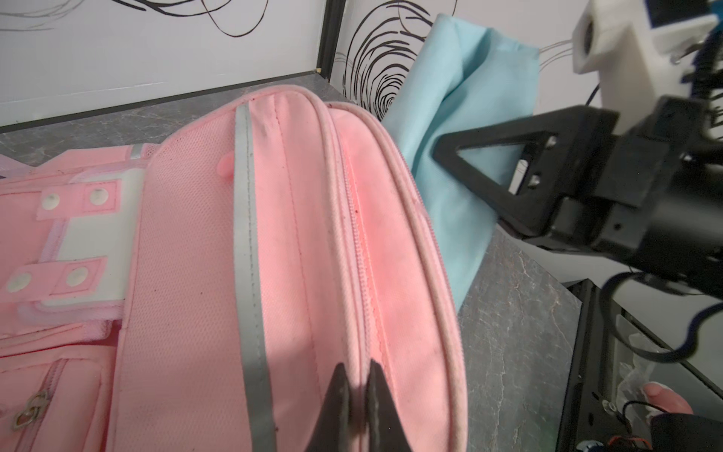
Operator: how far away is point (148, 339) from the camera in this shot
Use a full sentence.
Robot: The range from the camera to point (148, 339) is 13.5 cm.
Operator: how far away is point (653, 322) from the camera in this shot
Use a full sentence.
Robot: The range from the camera to point (653, 322) is 44.5 cm.
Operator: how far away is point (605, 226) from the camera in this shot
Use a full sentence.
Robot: The range from the camera to point (605, 226) is 11.1 cm.
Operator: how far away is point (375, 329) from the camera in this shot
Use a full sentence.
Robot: The range from the camera to point (375, 329) is 9.5 cm.
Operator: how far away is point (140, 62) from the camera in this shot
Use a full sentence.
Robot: The range from the camera to point (140, 62) is 38.9 cm.
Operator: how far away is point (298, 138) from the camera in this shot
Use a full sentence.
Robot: The range from the camera to point (298, 138) is 12.9 cm.
